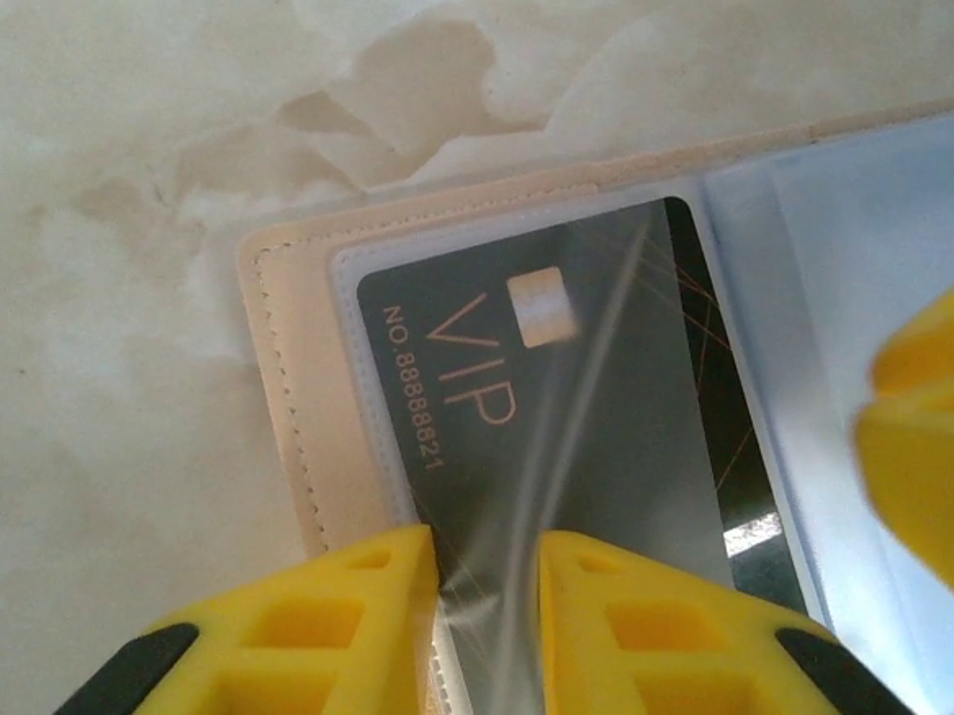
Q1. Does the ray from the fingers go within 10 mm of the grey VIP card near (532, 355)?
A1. No.

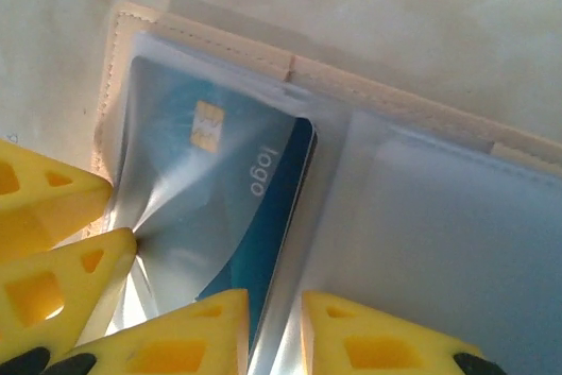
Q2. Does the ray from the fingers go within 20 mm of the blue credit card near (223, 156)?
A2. No.

